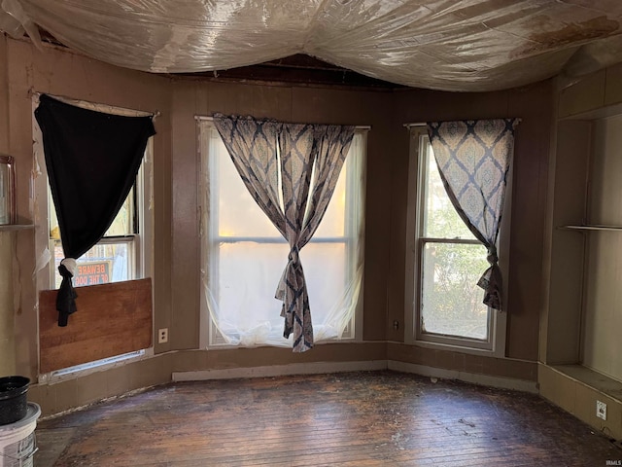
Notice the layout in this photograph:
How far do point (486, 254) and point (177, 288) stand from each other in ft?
8.44

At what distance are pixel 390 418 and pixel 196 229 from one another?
2.07m

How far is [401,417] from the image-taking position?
3.09 metres

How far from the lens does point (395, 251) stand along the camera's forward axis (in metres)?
3.95

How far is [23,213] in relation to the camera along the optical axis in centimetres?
280

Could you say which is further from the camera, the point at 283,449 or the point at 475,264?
the point at 475,264

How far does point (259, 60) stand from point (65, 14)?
109 centimetres

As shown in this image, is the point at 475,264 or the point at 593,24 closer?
the point at 593,24

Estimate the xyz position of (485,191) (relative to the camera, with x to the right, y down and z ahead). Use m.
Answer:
(1.40, -0.34, 3.52)

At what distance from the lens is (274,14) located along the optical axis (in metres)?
2.16

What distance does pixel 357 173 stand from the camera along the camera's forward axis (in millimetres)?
3869

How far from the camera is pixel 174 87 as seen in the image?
11.6 feet

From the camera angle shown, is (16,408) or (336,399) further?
(336,399)

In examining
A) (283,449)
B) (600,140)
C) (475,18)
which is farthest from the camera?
(600,140)

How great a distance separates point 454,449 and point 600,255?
1828mm

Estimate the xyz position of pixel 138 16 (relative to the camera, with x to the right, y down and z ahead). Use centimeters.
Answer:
(-85, -107, 216)

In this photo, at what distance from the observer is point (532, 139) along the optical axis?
349cm

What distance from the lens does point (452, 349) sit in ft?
12.4

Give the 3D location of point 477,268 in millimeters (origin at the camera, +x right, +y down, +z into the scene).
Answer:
(1397, 289, 3691)

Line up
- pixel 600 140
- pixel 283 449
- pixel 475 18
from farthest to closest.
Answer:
1. pixel 600 140
2. pixel 283 449
3. pixel 475 18

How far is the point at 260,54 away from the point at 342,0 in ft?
2.70

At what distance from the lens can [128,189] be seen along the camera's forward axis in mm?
3217

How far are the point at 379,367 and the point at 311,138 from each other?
7.00ft
